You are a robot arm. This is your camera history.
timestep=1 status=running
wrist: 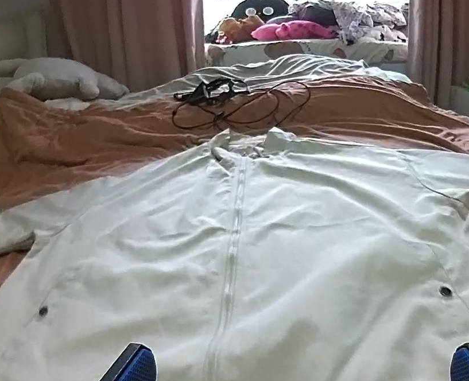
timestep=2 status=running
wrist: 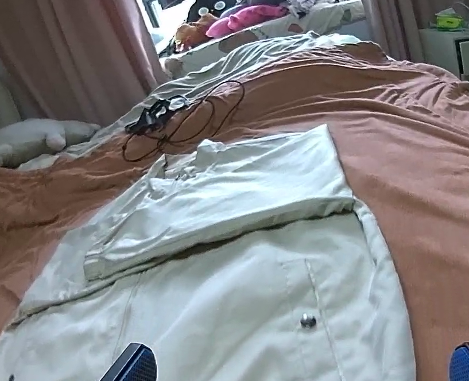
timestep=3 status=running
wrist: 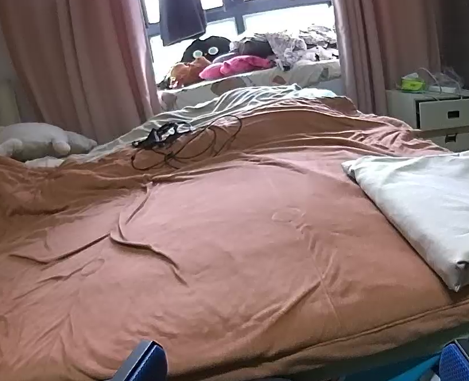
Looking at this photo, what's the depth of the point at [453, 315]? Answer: 0.375 m
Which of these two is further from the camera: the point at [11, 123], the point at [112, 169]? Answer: the point at [11, 123]
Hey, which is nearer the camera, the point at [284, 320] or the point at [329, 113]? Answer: the point at [284, 320]
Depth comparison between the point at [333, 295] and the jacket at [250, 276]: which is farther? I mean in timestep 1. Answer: the jacket at [250, 276]
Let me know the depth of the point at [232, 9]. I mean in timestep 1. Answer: 2.418 m
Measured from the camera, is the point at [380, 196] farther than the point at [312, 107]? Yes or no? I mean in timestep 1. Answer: no
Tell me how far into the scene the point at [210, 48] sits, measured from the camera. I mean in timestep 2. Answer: 1.841 m
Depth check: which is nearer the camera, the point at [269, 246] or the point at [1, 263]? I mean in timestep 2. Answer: the point at [269, 246]
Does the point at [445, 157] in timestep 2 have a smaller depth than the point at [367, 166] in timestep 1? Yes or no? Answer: yes
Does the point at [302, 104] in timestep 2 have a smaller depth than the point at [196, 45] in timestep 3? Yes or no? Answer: yes
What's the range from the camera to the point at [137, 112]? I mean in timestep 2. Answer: 1.528 m
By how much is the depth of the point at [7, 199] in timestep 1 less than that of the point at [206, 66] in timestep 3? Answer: 1.623 m
